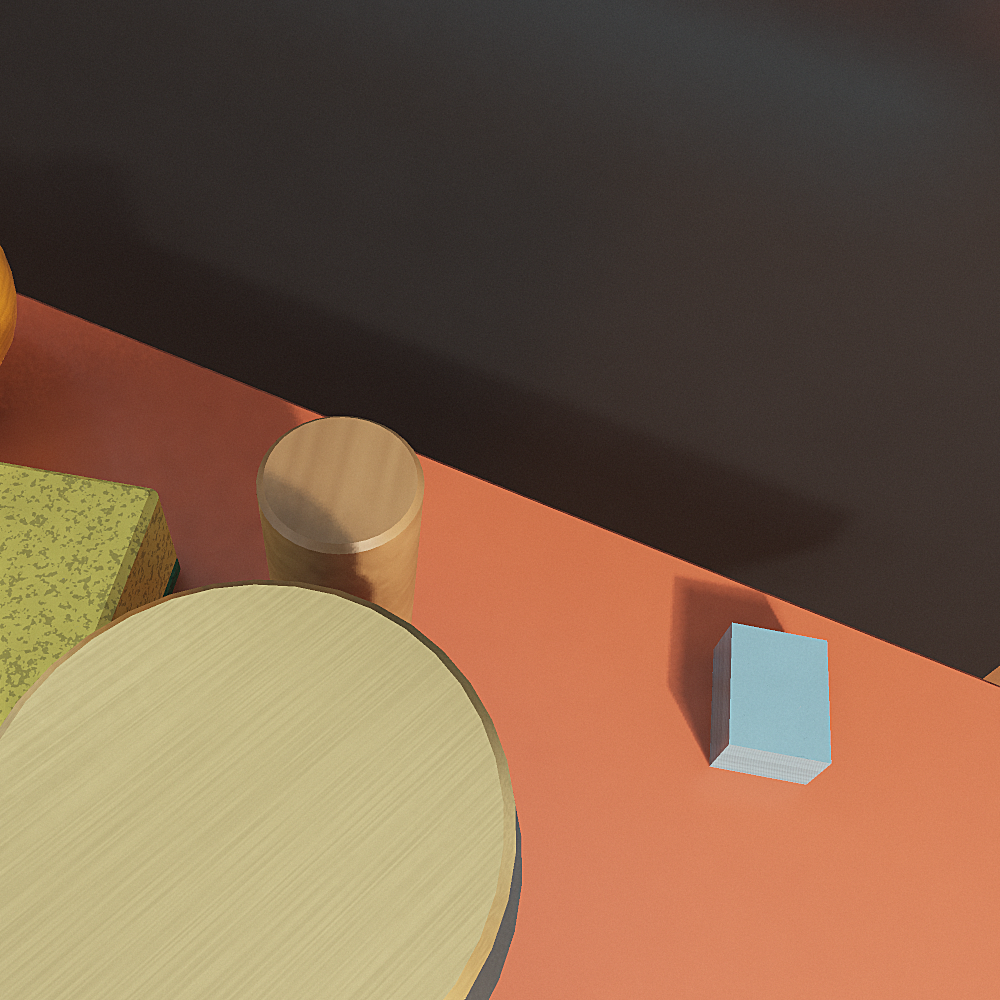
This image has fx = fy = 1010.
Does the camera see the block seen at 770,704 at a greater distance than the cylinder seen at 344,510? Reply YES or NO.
YES.

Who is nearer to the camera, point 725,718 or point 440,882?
Point 440,882.

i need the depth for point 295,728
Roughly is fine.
Approx. 146 millimeters.

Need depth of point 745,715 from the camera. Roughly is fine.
Approx. 263 millimeters.

